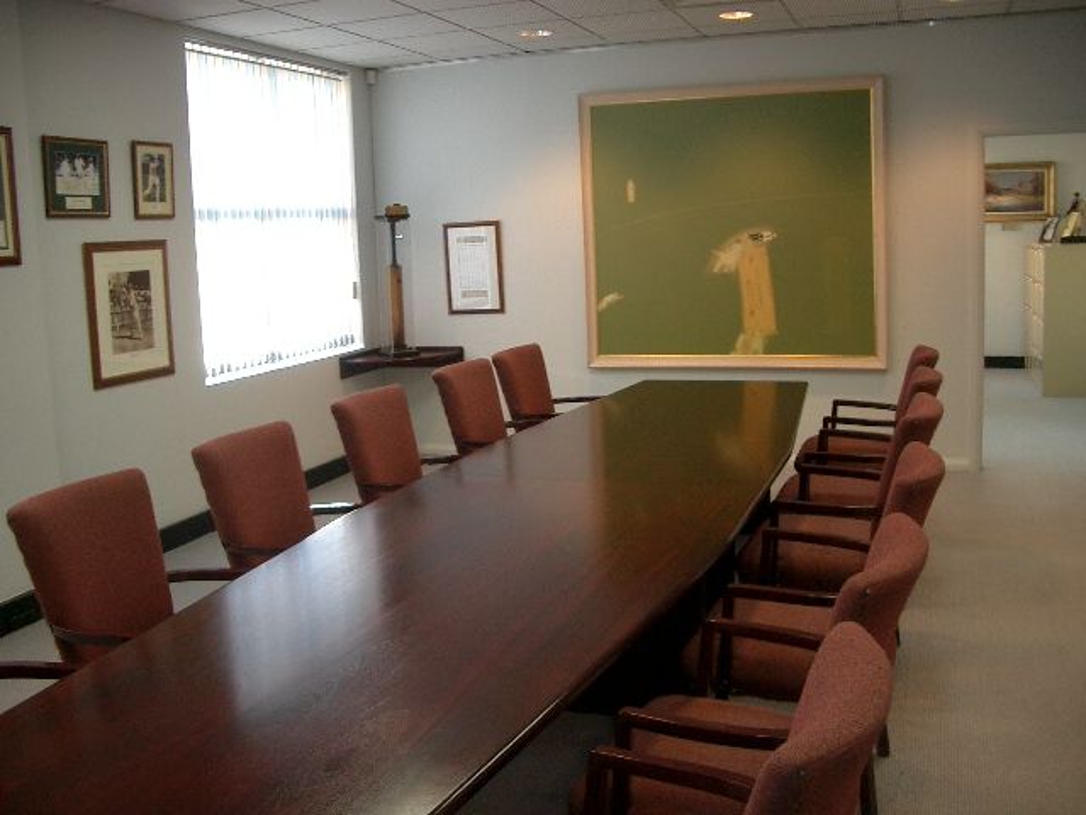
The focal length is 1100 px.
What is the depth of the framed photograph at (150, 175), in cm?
541.0
